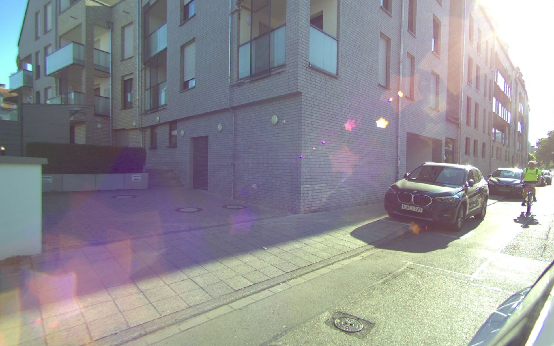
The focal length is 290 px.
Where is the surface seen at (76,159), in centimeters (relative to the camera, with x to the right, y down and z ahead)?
(-716, -36, 1041)

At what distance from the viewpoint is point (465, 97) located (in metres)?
20.0

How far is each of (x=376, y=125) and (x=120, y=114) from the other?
14880 mm

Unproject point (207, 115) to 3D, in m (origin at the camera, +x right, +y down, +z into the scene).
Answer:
(-2.65, -2.11, 11.57)

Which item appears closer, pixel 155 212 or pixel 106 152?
pixel 155 212

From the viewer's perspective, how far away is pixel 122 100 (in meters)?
17.7

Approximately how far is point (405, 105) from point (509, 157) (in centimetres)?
3208

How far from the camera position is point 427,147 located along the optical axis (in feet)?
57.5

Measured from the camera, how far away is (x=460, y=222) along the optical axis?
688 centimetres

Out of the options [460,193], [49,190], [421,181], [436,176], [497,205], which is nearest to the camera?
[460,193]

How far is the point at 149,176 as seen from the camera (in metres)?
12.6

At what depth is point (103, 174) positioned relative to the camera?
10872 mm

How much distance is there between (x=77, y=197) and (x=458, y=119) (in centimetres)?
2087

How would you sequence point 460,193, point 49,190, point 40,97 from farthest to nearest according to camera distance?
point 40,97, point 49,190, point 460,193

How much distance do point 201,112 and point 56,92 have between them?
14533 millimetres

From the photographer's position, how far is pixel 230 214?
7310mm

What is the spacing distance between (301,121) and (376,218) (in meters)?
3.28

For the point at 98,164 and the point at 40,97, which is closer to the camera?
the point at 98,164

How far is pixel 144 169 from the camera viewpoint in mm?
12966

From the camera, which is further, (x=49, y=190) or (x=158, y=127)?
(x=158, y=127)

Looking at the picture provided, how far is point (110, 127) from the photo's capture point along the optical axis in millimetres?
18068

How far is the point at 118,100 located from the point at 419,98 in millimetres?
17222

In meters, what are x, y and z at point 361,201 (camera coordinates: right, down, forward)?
(3.17, 1.09, 10.31)
